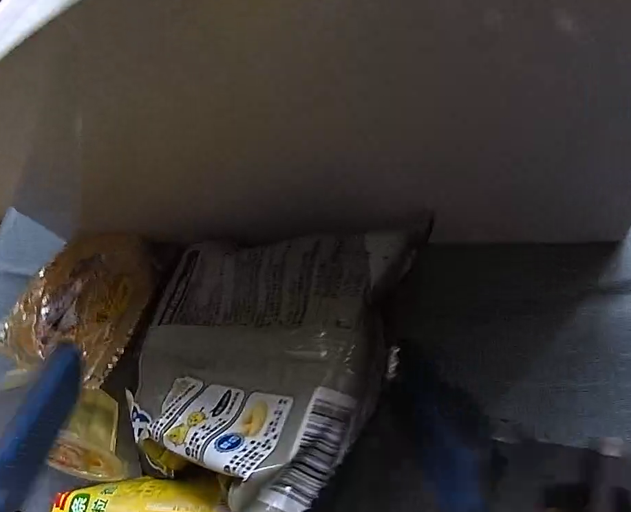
| distance from the grey bag near (x=263, y=374) to the white box near (x=340, y=45) (centimeters) | 8.0 |
| camera depth of the white box near (x=340, y=45) (centimeters) | 7.0 |
| Euclidean distance point (x=102, y=220) to point (x=9, y=350) (centimeters) | 7.7 |
| distance between point (x=53, y=159) and point (x=152, y=375) (centimeters) | 8.5 |
